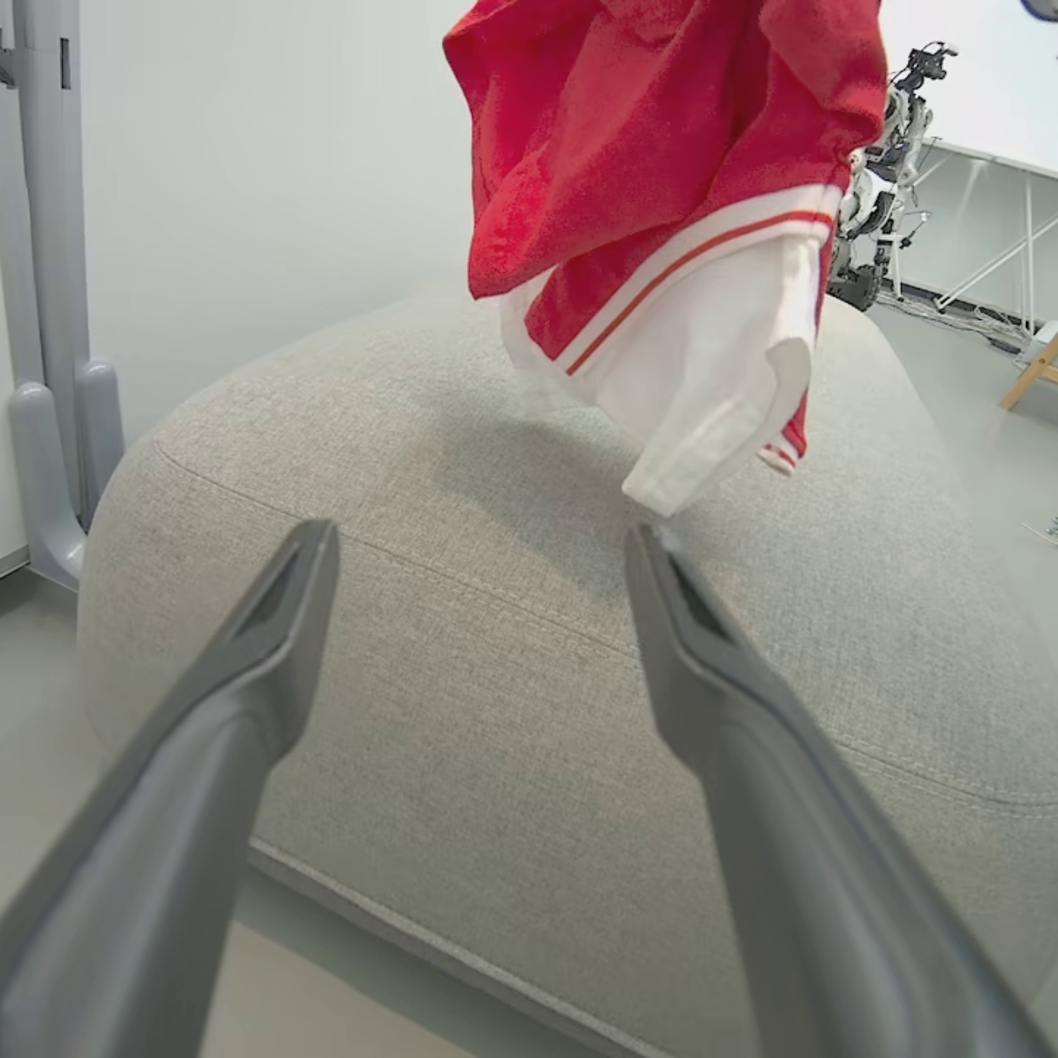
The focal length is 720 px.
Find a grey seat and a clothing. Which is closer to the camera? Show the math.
Grey seat: pixel (481, 805), depth ≈ 33.6 cm
Clothing: pixel (676, 115), depth ≈ 26.0 cm
Depths: 26.0 < 33.6
Closer to the camera: clothing
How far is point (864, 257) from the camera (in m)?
2.755
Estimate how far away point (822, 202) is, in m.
0.244
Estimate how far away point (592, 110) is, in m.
0.273
